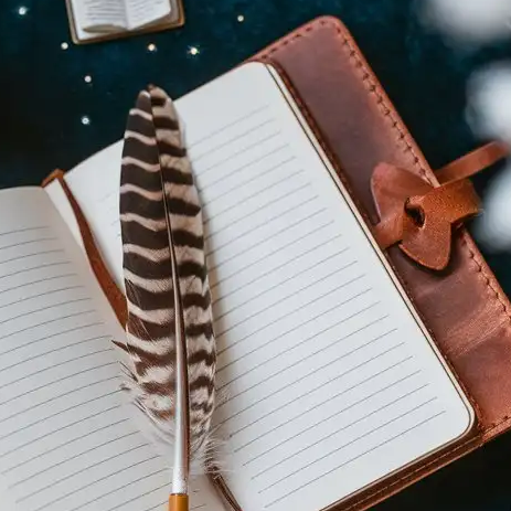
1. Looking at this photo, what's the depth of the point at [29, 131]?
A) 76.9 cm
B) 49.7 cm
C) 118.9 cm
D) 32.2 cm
A
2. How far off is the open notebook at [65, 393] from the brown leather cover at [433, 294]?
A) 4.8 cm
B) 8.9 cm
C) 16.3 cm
C
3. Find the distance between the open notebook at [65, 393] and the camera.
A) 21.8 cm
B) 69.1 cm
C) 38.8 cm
B
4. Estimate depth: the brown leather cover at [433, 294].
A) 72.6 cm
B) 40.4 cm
A
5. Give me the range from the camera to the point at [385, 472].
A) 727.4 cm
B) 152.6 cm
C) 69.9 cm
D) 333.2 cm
C
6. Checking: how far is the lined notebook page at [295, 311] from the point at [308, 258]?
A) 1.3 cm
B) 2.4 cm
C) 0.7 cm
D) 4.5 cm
B
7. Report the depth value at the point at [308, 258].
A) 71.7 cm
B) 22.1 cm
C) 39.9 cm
A
